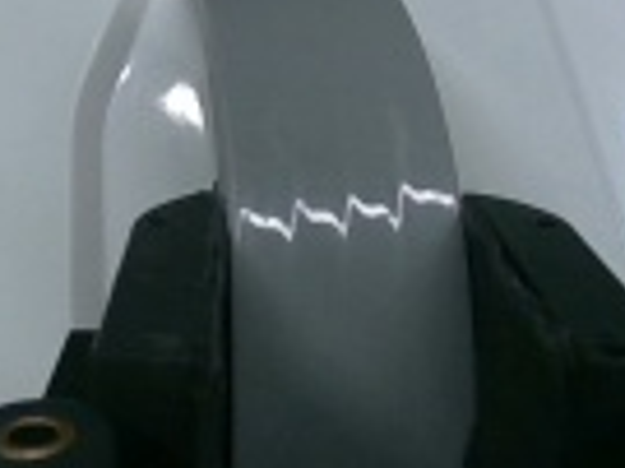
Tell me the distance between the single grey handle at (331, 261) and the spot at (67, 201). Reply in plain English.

Close to 19 cm.

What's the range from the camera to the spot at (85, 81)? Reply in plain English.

The spot at (85, 81) sits about 30 cm away.

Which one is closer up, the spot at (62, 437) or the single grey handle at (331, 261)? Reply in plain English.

The spot at (62, 437) is the nearer one.

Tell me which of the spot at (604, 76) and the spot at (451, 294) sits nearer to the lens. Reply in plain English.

The spot at (451, 294) is nearer.

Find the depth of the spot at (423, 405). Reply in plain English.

It's 11 cm away.

